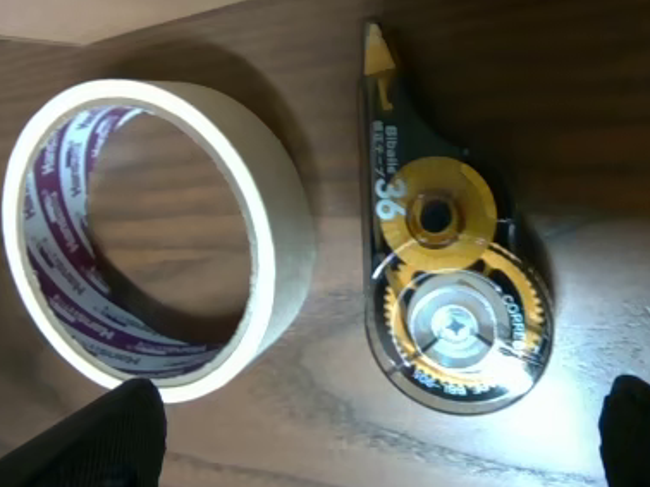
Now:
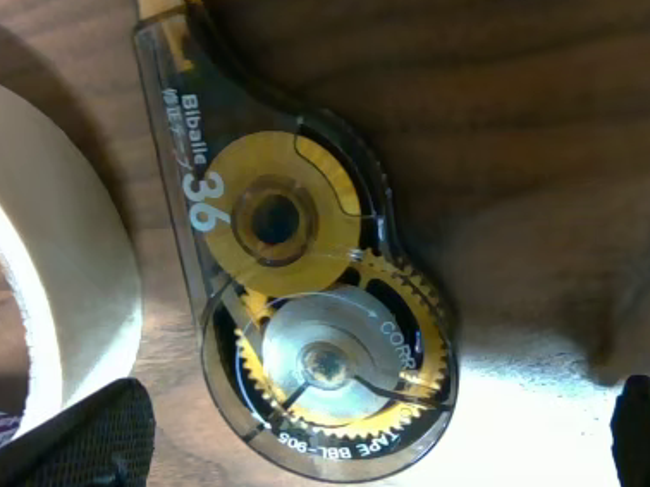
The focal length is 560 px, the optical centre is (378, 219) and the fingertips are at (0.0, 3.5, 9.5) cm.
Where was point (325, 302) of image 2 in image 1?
[461, 279]
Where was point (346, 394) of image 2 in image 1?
[467, 347]
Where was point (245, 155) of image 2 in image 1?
[421, 171]
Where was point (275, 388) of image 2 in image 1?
[413, 339]
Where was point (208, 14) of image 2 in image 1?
[408, 75]
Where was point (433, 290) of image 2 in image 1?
[539, 280]
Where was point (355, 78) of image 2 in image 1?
[501, 126]
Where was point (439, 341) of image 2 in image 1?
[538, 319]
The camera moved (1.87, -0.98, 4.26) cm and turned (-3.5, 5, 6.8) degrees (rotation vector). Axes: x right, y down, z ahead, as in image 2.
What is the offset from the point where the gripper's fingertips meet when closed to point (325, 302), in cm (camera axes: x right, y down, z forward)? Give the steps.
In image 1: (461, 279)
Lens distortion: small
Without the rotation = (461, 279) rotated by (3.5, -5, -6.8) degrees = (416, 237)
Parallax in x = 416 - 325 = 91 px
Pixels from centre = 416 - 378 = 38 px
Depth = (focal length * move right - pixels from centre * move ahead) / parallax = (560 * 1.87 - 38 * 4.26) / 91 = (1047.2 - 161.88) / 91 = 885.32 / 91 = 9.7 cm
Right of the camera = (x - centre x) * depth / focal length = (325 - 378) * 9.7 / 560 = -0.9 cm
Down from the camera = (y - centre y) * depth / focal length = (302 - 219) * 9.7 / 560 = 1.4 cm
From the fingertips = (right, down, depth) - fingertips = (-0.9, 1.4, 9.7) - (0.0, 3.5, 9.5) = (-0.9, -2.1, 0.2) cm
Would closing now pinch that exact spot? maybe
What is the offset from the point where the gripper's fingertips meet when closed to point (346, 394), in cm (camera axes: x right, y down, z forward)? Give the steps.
In image 1: (467, 347)
Lens distortion: small
Without the rotation = (467, 347) rotated by (3.5, -5, -6.8) degrees = (429, 302)
Parallax in y = 302 - 394 = -92 px
Pixels from centre = 302 - 219 = 83 px
Depth = (focal length * move down - pixels from centre * move ahead) / parallax = (560 * (-0.98) - 83 * 4.26) / (-92) = (-548.8 - 353.58) / (-92) = -902.38 / (-92) = 9.8 cm
Right of the camera = (x - centre x) * depth / focal length = (346 - 378) * 9.8 / 560 = -0.6 cm
Down from the camera = (y - centre y) * depth / focal length = (394 - 219) * 9.8 / 560 = 3.1 cm
From the fingertips = (right, down, depth) - fingertips = (-0.6, 3.1, 9.8) - (0.0, 3.5, 9.5) = (-0.6, -0.4, 0.3) cm
Would closing now pinch that exact spot? yes
